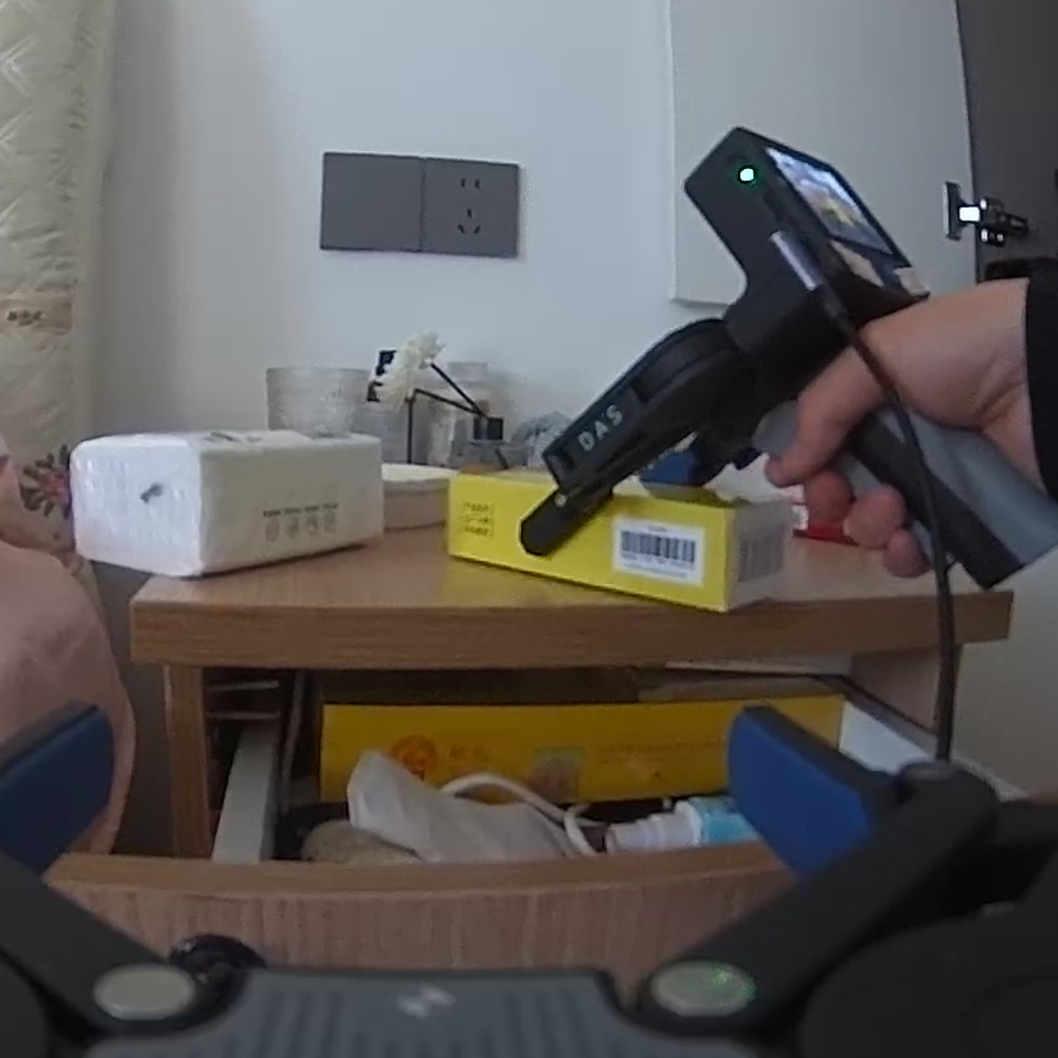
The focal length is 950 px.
Measured horizontally, which side edge of the photo is a longer distance from the white tissue pack: left or right?
=> right
Pushing the white tissue pack leftward: does that bring it nearer the image centre?
=> no
